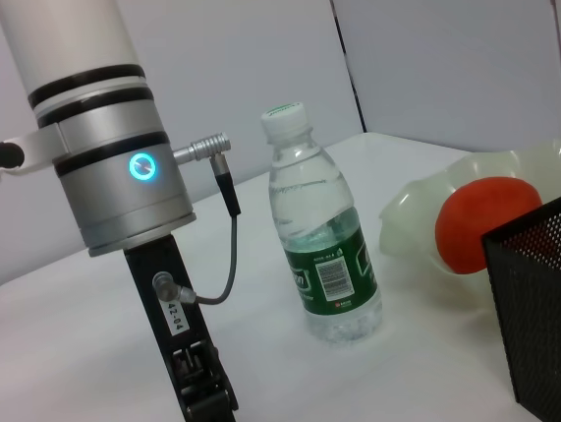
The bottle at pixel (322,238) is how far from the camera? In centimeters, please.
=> Approx. 40.7 centimeters.
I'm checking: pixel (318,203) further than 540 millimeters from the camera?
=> No.
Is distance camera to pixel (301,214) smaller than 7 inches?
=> No.
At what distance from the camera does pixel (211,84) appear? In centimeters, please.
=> Approx. 86.7 centimeters.
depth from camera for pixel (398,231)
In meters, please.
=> Approx. 0.477 meters.
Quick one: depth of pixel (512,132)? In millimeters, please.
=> Approx. 660 millimeters.
